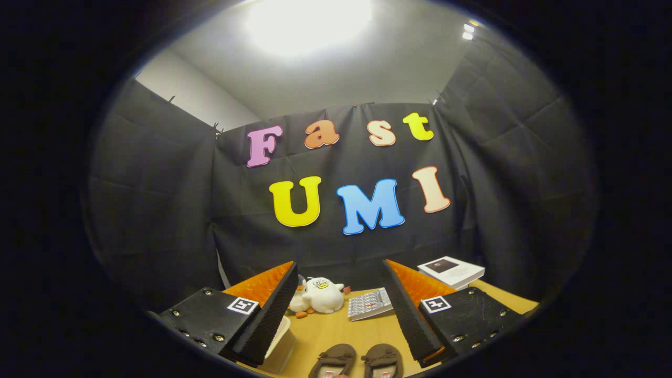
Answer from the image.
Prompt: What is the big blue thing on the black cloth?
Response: It is a letter M.

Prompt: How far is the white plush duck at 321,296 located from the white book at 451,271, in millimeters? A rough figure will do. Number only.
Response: 500

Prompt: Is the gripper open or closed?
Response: The gripper is open, with its two fingers apart.

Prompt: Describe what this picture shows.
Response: A fisheye view shows two gripper fingers over a wooden table with a white plush toy, a pair of brown shoes and other items, in front of black cloth with colorful letters spelling "Fast UMI".

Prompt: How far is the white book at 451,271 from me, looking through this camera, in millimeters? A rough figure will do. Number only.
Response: 472

